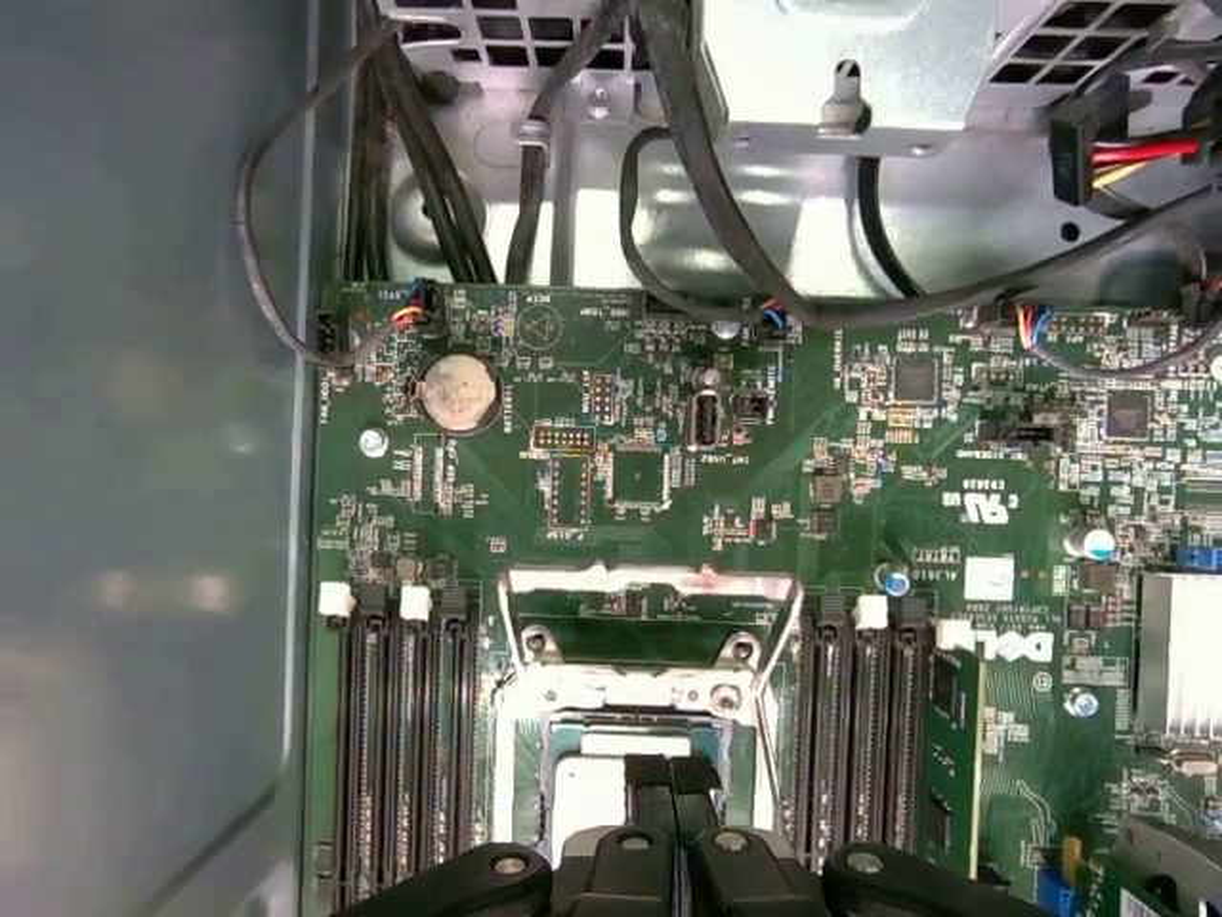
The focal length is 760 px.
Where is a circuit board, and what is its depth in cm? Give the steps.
Pixel: (596, 482)
Edges: (318, 598), (1137, 610)
Apparent size = √((1137 − 318)² + (610 − 598)²) = 819 px
True size ≈ 21.7 cm
Depth = focal length × true size ÷ apparent size = 760 × 21.7 ÷ 819 = 20.1 cm
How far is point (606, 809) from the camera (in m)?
0.197
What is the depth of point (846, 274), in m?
0.218
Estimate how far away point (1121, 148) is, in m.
0.163
